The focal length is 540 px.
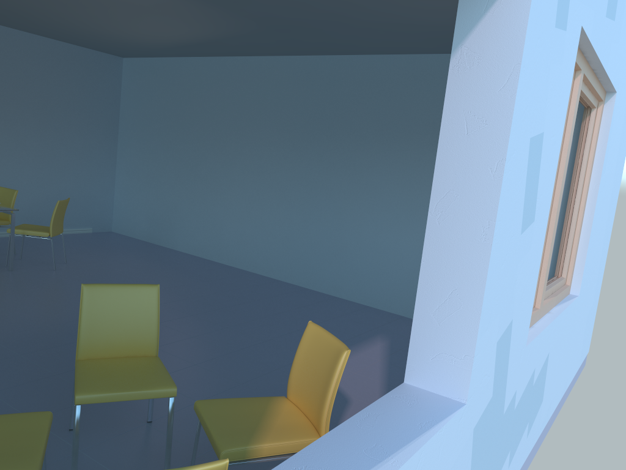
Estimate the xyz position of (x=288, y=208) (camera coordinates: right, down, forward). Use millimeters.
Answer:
(-267, -287, 5987)

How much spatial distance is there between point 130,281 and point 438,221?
4.32 m

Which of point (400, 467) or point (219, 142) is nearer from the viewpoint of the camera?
point (400, 467)

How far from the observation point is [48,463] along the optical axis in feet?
7.38

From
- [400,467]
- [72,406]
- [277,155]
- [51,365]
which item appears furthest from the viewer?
[277,155]

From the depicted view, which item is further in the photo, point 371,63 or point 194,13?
point 371,63

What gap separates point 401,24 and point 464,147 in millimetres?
3069

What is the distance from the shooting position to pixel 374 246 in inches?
211

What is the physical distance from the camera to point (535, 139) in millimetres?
1730

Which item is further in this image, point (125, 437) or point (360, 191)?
point (360, 191)

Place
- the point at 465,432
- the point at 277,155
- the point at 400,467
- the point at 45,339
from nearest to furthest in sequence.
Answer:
the point at 400,467, the point at 465,432, the point at 45,339, the point at 277,155

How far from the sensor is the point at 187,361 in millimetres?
3483

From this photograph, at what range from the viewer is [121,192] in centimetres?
785

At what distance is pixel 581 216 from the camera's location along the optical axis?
3.35m

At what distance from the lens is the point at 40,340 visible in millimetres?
3551

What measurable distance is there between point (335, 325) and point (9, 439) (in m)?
3.13

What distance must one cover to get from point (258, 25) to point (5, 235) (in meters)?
4.26

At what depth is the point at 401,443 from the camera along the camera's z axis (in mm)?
1305

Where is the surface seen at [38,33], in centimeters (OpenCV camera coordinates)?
(-332, -243, 657)

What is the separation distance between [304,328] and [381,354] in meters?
0.72

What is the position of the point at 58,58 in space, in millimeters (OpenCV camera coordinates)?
(-3251, -2252, 6923)

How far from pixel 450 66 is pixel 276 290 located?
14.0ft

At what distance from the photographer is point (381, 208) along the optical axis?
210 inches
